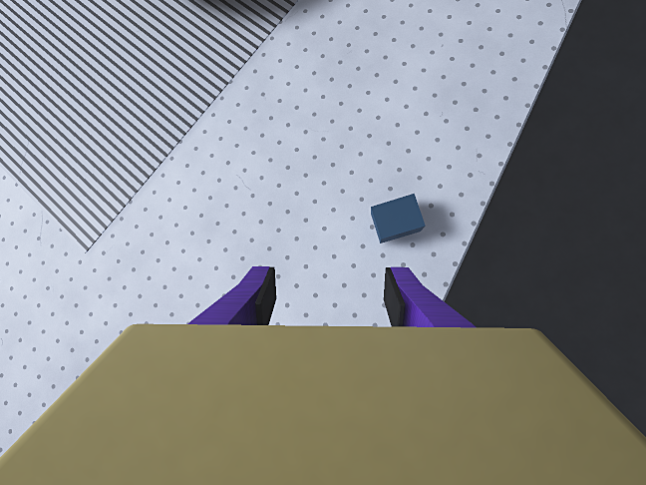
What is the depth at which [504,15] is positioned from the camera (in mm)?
290

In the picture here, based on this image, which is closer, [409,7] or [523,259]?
[409,7]

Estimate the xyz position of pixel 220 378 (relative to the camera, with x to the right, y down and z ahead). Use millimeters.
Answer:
(-19, 26, 64)

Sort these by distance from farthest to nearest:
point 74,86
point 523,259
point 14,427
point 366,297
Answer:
point 523,259 → point 74,86 → point 14,427 → point 366,297

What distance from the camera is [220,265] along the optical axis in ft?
0.96

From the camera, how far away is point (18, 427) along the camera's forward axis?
0.977ft

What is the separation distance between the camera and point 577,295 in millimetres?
839

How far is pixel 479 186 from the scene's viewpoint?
10.78 inches

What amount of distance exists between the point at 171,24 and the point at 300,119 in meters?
0.17

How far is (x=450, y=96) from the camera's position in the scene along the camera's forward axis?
287mm

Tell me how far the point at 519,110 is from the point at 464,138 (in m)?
0.05

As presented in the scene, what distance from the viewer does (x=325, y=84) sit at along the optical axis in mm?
304

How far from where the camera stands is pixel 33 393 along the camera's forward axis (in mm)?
300

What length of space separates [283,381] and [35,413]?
0.36 meters

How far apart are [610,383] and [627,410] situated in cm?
6.4

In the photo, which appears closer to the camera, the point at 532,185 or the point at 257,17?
the point at 257,17

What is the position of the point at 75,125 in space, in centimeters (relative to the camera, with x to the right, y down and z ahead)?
(-24.4, -11.5, 33.2)
